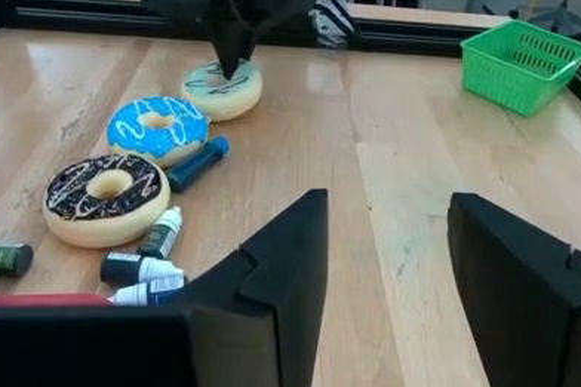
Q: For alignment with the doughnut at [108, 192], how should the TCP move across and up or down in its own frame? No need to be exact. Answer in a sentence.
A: To line the gripper up with the doughnut at [108, 192] in its own frame, it should move 17 cm to the left and 11 cm down.
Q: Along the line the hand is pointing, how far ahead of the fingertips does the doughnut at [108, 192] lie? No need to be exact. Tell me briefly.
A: Roughly 20 cm.
